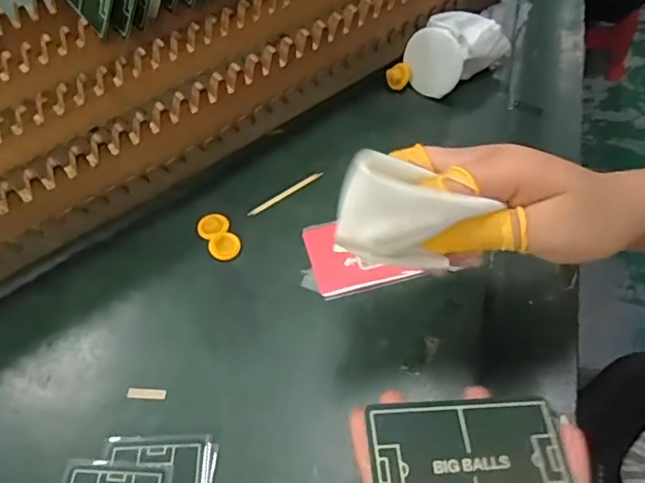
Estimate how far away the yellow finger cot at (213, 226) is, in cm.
38.2
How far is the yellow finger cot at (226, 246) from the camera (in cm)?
37.3
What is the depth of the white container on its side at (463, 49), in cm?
44.8
